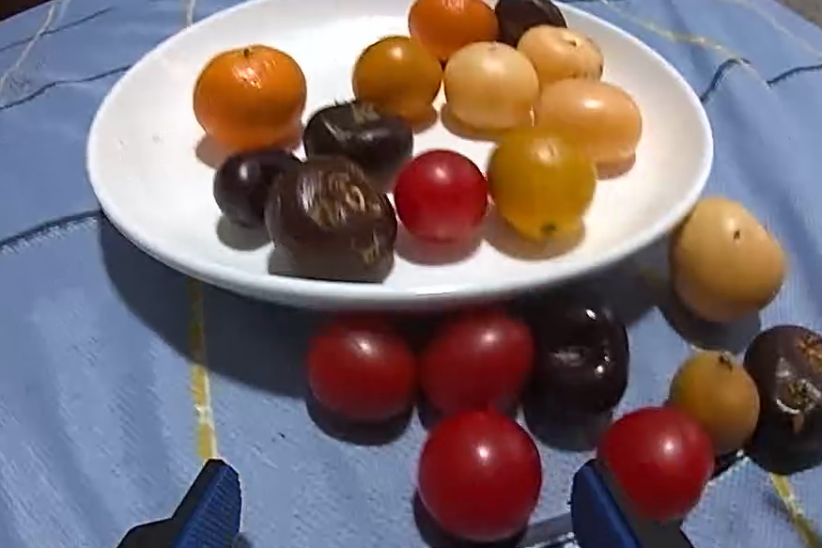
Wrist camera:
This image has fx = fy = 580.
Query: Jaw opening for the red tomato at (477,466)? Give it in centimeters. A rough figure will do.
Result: 3 centimeters
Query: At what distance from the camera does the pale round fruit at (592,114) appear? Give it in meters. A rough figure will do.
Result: 0.21 meters
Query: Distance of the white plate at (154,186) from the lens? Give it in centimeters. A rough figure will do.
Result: 21 centimeters
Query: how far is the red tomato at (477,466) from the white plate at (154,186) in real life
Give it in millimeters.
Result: 165 millimeters
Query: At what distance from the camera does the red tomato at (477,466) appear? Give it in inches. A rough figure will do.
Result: 5 inches
